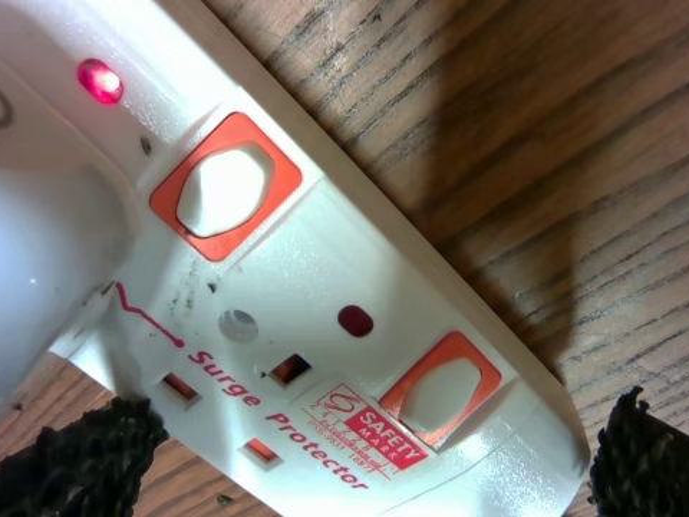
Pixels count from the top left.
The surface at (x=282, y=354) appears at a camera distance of 8.7 cm.
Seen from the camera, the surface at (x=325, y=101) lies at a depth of 9.0 cm.
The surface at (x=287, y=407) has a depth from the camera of 9.3 cm.
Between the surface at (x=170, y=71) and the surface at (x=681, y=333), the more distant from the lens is the surface at (x=681, y=333).
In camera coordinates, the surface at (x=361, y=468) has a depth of 9.7 cm.
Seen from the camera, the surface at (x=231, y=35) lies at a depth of 8.6 cm.
